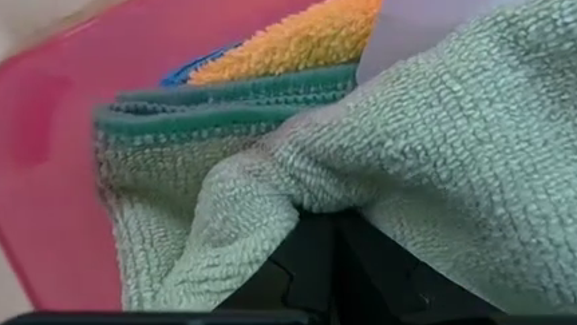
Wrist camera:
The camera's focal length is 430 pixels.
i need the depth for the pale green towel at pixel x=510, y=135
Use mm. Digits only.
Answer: 86
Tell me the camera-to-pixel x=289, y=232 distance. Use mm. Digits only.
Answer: 88
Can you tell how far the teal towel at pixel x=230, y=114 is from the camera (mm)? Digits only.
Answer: 103
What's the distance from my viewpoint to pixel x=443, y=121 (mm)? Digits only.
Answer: 85
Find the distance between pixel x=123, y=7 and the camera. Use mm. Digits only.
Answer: 139
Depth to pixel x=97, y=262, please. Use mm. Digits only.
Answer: 144
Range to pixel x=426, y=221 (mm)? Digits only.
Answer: 90
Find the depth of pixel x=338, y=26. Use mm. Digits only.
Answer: 105
